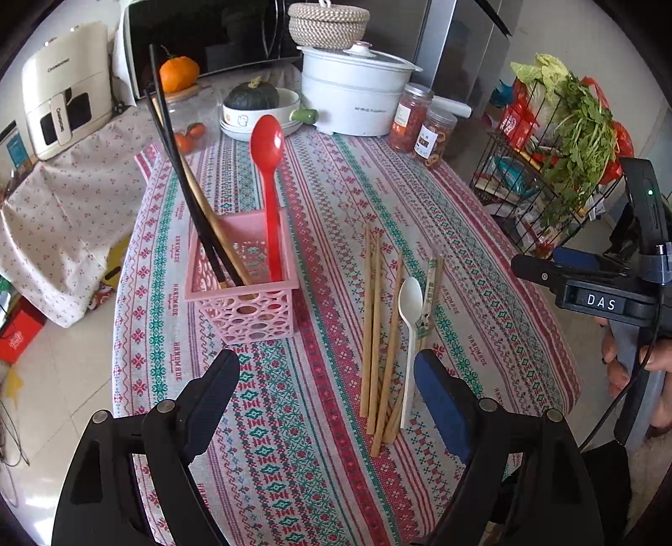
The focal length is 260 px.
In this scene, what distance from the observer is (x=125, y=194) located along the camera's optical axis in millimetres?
484

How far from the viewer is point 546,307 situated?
0.966 ft

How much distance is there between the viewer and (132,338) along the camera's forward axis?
8.57 inches

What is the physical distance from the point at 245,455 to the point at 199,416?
158 millimetres

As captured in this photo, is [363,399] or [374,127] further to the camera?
[374,127]

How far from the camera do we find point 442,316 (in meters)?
0.28

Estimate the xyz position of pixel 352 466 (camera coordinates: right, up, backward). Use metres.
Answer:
(0.021, -0.163, -0.187)

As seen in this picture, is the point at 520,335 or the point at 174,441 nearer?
the point at 174,441

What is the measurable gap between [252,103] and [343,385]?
0.46 m

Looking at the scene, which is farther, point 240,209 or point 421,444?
point 240,209

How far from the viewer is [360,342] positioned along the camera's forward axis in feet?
0.83

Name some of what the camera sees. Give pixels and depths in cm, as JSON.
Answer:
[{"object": "red spoon", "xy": [269, 168], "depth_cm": 18.4}, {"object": "pink perforated utensil basket", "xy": [248, 290], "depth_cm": 15.7}, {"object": "white spoon", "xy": [410, 303], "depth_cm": 27.7}]

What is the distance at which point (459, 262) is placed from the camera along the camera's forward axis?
32.6 centimetres

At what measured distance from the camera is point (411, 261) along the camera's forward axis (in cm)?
31.8

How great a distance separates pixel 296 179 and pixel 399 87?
0.931 feet

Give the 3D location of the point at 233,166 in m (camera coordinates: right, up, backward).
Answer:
(-0.161, 0.199, -0.385)

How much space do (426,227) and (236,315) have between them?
294mm

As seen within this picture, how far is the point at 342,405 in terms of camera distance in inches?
8.57
